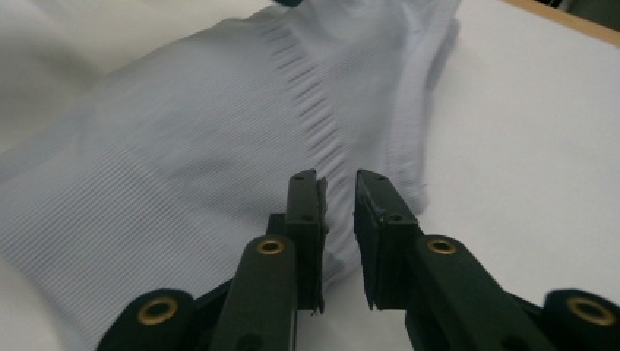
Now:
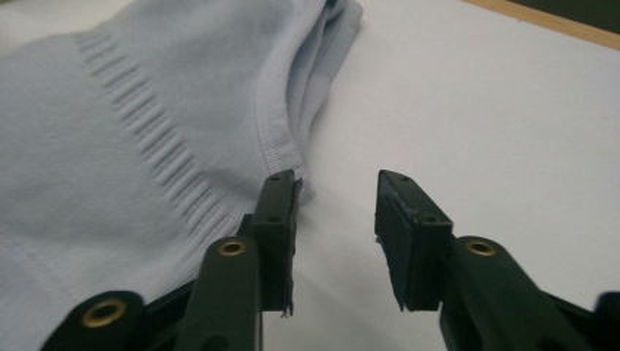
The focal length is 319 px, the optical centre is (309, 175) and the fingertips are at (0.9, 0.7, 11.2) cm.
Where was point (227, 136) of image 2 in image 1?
[369, 146]
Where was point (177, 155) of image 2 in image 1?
[334, 157]
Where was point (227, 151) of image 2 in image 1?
[364, 161]
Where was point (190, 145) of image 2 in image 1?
[344, 150]
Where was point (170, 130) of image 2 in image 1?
[333, 133]
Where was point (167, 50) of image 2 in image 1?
[334, 54]
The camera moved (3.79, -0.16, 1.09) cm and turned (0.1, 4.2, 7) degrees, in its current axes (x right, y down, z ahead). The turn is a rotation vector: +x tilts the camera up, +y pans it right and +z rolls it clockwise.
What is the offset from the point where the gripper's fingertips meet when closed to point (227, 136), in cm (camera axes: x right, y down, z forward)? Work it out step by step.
In image 1: (369, 146)
Lens distortion: small
Without the rotation = (369, 146) rotated by (-0.1, -4.2, -7) degrees = (341, 141)
Shift in x = 341 - 227 = 114 px
Pixels from centre = 341 - 309 = 32 px
Depth = (focal length * move right - pixels from centre * move ahead) / shift = (319 * 3.79 - 32 * 1.09) / 114 = (1209.01 - 34.88) / 114 = 1174.13 / 114 = 10.3 cm
Right of the camera = (x - centre x) * depth / focal length = (227 - 309) * 10.3 / 319 = -2.6 cm
Down from the camera = (y - centre y) * depth / focal length = (136 - 175) * 10.3 / 319 = -1.3 cm
From the fingertips = (right, down, depth) - fingertips = (-2.6, -1.3, 10.3) - (0.9, 0.7, 11.2) = (-3.5, -2.0, -0.9) cm
Between the fingers? no
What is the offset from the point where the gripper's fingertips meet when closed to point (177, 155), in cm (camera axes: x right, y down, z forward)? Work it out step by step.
In image 1: (334, 157)
Lens distortion: small
Without the rotation = (334, 157) rotated by (-0.1, -4.2, -7) degrees = (308, 156)
Shift in x = 308 - 177 = 131 px
Pixels from centre = 308 - 309 = -1 px
Depth = (focal length * move right - pixels from centre * move ahead) / shift = (319 * 3.79 - (-1) * 1.09) / 131 = (1209.01 - (-1.09)) / 131 = 1210.1 / 131 = 9.2 cm
Right of the camera = (x - centre x) * depth / focal length = (177 - 309) * 9.2 / 319 = -3.8 cm
Down from the camera = (y - centre y) * depth / focal length = (155 - 175) * 9.2 / 319 = -0.6 cm
From the fingertips = (right, down, depth) - fingertips = (-3.8, -0.6, 9.2) - (0.9, 0.7, 11.2) = (-4.7, -1.3, -2.0) cm
Between the fingers? maybe
